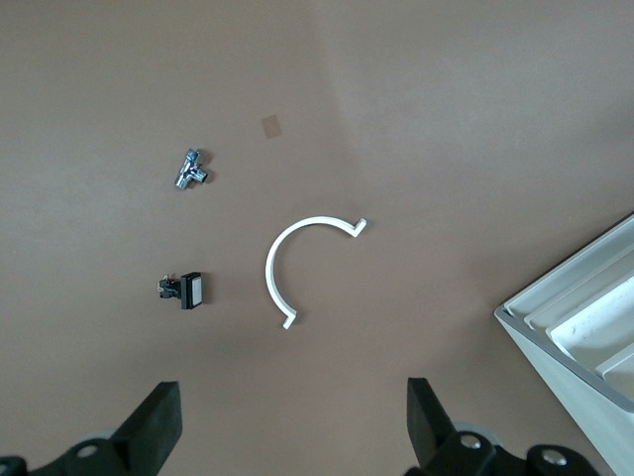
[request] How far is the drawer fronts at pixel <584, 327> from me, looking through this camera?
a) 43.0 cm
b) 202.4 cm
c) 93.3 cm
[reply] a
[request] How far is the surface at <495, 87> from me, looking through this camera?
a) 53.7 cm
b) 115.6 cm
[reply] a
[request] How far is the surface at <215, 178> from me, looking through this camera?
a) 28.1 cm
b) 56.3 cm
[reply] b
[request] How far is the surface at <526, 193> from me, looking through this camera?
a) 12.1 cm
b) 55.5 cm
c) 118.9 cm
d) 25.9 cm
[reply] b
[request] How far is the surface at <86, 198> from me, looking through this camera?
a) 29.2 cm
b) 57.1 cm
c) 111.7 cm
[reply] b
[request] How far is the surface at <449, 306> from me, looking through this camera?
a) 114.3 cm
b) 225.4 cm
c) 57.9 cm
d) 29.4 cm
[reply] c
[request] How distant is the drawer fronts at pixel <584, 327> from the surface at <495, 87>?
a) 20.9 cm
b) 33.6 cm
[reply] b
